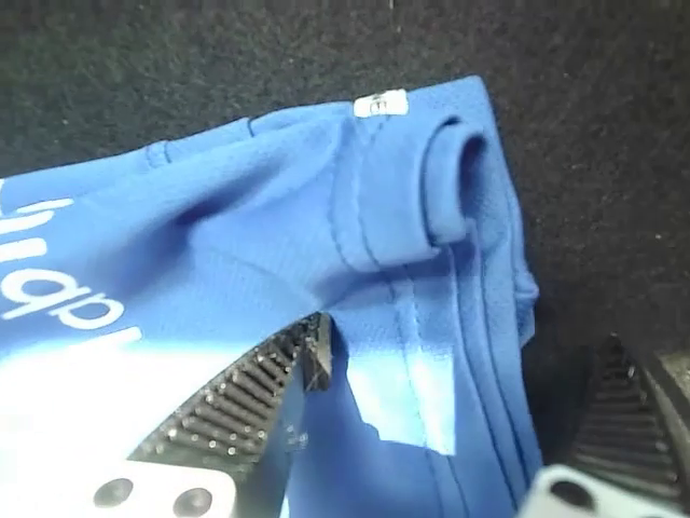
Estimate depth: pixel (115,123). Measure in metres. Around 0.14 m
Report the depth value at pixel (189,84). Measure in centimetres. Around 13 cm
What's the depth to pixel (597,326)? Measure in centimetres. Around 13 cm
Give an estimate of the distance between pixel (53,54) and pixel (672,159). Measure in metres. Around 0.16 m
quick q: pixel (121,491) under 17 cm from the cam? Yes
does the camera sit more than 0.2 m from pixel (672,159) No
